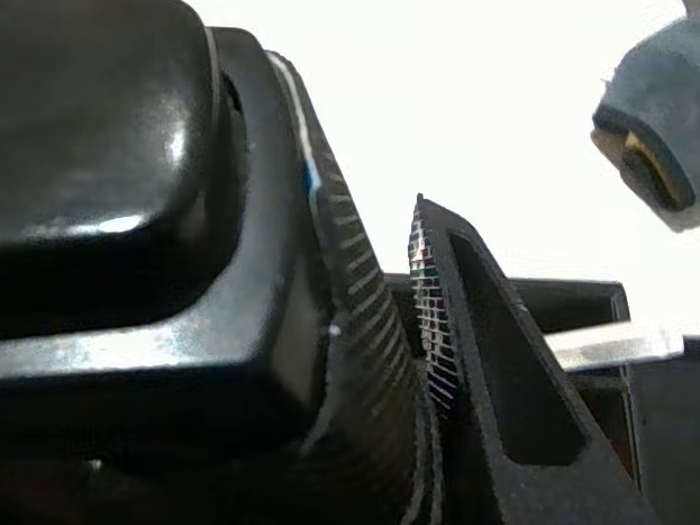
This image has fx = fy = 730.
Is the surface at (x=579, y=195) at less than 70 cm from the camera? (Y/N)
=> Y.
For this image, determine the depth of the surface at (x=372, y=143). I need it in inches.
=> 17.3 in.
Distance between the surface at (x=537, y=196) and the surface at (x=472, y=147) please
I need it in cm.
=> 4.8 cm.
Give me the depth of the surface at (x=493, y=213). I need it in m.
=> 0.425 m.
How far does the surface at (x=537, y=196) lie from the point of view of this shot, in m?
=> 0.438 m.
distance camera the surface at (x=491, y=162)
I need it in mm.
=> 446 mm.
